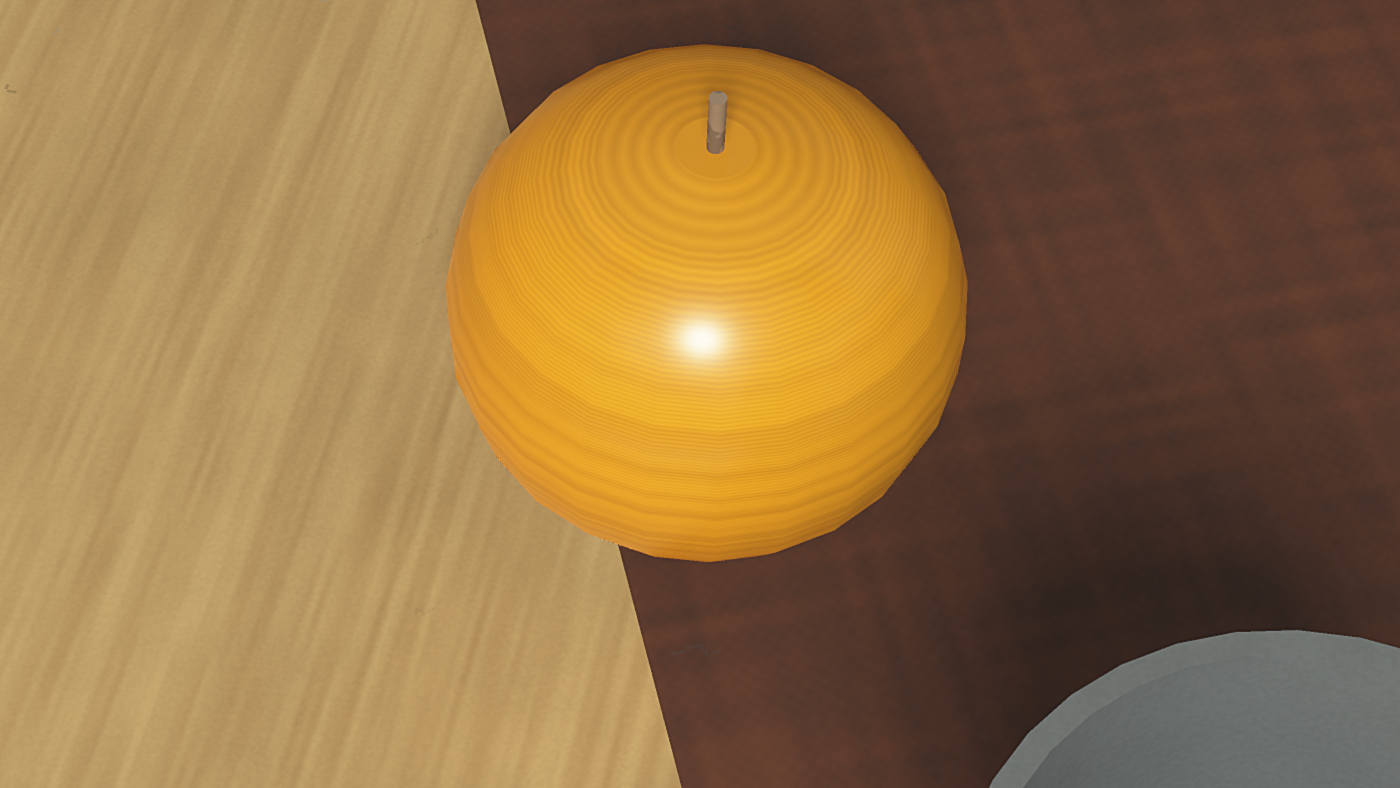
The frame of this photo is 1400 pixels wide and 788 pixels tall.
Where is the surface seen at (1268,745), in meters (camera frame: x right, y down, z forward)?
(0.065, 0.040, 0.282)

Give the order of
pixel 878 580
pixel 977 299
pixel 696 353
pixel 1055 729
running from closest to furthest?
pixel 1055 729 → pixel 696 353 → pixel 878 580 → pixel 977 299

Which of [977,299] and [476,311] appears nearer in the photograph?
[476,311]

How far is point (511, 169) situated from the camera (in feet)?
1.160

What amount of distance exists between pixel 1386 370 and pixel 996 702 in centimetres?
9.4

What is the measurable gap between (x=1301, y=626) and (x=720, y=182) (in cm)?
12.0

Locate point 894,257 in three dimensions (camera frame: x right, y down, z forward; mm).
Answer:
(27, -19, 345)

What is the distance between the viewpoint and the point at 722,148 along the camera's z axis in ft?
1.121

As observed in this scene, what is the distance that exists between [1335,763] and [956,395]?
0.135m

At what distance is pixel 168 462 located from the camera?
1.300 ft

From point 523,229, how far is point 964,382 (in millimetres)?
96

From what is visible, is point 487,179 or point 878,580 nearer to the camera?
point 487,179

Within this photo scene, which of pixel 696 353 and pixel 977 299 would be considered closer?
pixel 696 353

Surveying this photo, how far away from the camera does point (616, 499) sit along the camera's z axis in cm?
35.0

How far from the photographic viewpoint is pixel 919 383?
13.83 inches

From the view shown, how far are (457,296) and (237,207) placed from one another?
0.083 metres

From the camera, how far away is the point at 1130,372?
41.2cm

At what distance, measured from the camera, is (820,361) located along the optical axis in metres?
0.338

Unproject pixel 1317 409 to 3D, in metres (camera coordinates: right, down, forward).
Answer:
(0.102, 0.003, 0.408)

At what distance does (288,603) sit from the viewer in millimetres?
382

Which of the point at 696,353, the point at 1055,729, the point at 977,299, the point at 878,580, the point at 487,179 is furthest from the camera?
the point at 977,299

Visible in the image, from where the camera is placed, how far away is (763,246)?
336mm

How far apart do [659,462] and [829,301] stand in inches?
1.27
